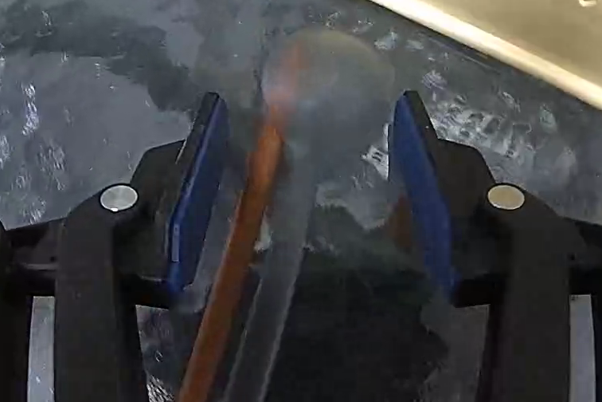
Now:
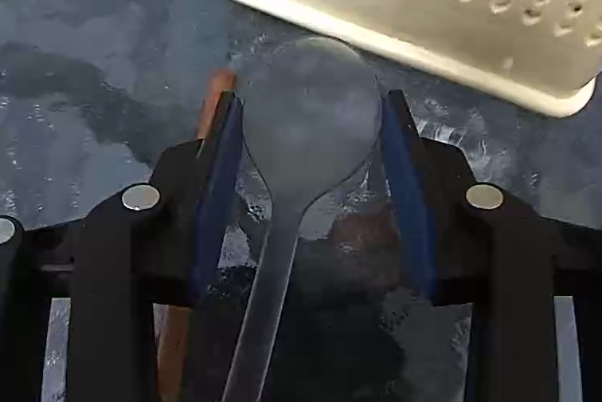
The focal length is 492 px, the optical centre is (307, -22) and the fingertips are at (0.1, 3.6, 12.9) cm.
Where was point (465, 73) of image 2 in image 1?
[542, 67]
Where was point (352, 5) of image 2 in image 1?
out of view
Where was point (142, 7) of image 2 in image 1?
out of view
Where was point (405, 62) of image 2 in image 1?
[482, 51]
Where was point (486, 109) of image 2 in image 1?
[557, 106]
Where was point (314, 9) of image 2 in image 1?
out of view
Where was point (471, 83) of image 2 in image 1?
[546, 77]
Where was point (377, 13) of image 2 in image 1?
out of view
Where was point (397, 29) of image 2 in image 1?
[478, 16]
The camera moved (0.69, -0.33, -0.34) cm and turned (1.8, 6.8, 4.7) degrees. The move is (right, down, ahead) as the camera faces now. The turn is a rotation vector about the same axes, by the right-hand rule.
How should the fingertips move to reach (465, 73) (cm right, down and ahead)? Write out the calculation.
Match in image 1: (542, 67)
Lens distortion: too large to triangulate
Estimated depth ≈ 13.9 cm
Right of the camera ≈ 4.7 cm
Down from the camera ≈ 2.8 cm
Offset = (right, down, depth) − fingertips = (4.7, 2.8, 13.9) − (0.1, 3.6, 12.9) = (4.6, -0.8, 1.0) cm
Would the fingertips close on that exact spot? maybe
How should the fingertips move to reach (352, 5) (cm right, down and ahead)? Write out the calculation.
Match in image 1: out of view, so can't triangulate
Estimated depth ≈ 14.0 cm
Right of the camera = (x − centre x) × depth ÷ focal length = (352 − 307) × 14.0 ÷ 492 = 1.3 cm
Down from the camera = (y − centre y) × depth ÷ focal length = (5 − (-22)) × 14.0 ÷ 492 = 0.8 cm
Offset = (right, down, depth) − fingertips = (1.3, 0.8, 14.0) − (0.1, 3.6, 12.9) = (1.2, -2.8, 1.1) cm
Would the fingertips close on that exact spot? no
